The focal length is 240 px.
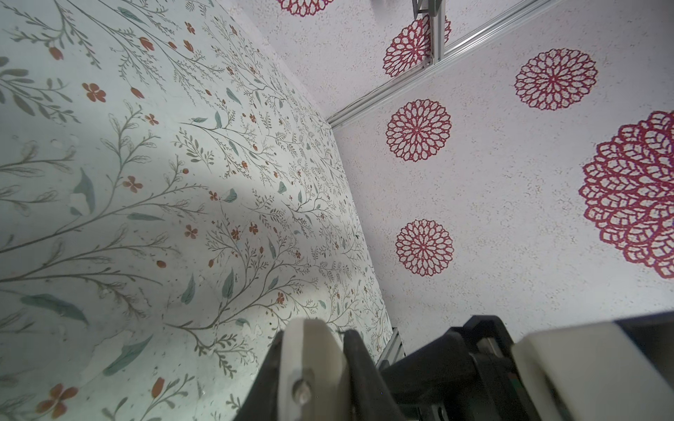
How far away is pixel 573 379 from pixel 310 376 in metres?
0.074

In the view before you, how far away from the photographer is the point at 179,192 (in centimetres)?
24.1

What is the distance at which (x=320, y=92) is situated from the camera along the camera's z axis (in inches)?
31.99

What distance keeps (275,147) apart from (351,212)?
38.2cm

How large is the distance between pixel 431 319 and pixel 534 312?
255 mm

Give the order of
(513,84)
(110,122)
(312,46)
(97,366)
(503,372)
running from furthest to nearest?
(513,84) → (312,46) → (110,122) → (97,366) → (503,372)

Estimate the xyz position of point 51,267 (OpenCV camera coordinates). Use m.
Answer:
(-0.164, 0.034, 0.145)

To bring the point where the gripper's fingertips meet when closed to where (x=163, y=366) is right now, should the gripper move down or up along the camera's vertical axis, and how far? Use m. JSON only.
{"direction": "down", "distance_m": 0.062}

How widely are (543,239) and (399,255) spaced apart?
0.374 meters

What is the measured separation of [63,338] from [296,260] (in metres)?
0.271

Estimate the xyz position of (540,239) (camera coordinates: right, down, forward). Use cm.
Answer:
(60.1, 7.9, 63.1)

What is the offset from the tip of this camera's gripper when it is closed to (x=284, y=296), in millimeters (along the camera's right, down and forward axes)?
(-44, 65, 236)

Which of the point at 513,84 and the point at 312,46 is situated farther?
the point at 513,84

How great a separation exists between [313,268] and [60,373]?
32.4 cm

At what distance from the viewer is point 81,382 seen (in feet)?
0.462

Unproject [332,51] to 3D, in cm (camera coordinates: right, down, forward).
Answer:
(4.7, -42.7, 68.3)

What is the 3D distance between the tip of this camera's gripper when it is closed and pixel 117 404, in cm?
15.4

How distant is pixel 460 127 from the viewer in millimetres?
752

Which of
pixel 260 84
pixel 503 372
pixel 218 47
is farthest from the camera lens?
pixel 260 84

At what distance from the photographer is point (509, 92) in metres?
0.701

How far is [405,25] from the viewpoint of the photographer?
0.662m

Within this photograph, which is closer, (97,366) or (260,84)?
(97,366)

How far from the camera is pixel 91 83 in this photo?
20.2 centimetres

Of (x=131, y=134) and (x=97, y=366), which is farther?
(x=131, y=134)

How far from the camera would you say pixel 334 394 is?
0.063 metres

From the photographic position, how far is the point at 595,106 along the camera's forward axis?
61.1 centimetres

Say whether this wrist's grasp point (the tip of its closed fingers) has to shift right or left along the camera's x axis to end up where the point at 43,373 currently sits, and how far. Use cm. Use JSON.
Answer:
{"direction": "left", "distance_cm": 15.0}
